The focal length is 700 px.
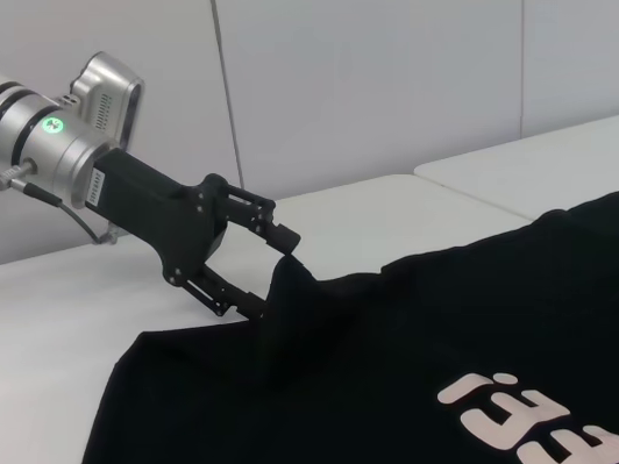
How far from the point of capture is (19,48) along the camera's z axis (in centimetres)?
69.3

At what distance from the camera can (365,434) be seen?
38.3cm

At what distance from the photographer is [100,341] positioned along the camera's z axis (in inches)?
21.20

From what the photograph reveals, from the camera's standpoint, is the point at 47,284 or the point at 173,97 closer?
the point at 47,284

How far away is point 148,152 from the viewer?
0.771m

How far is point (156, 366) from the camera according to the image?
476mm

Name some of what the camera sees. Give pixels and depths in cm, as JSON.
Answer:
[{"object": "pale wall", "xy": [383, 72], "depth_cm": 84.7}, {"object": "shirt", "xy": [405, 363], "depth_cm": 44.5}]

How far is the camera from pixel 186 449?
38.8cm

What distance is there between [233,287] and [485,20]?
536mm

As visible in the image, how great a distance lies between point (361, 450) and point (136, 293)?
0.308 m

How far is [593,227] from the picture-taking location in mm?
621

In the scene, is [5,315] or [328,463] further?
[5,315]

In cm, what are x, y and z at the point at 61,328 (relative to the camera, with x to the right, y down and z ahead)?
(-19.8, 7.7, 56.6)

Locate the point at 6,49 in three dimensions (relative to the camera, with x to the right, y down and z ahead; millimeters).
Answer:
(-290, -175, 689)

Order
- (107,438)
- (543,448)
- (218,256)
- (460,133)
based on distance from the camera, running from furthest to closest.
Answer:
(460,133) → (218,256) → (107,438) → (543,448)

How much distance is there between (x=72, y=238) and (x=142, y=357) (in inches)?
12.72

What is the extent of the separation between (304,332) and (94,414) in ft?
0.472

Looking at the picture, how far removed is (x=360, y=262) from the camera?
24.39 inches
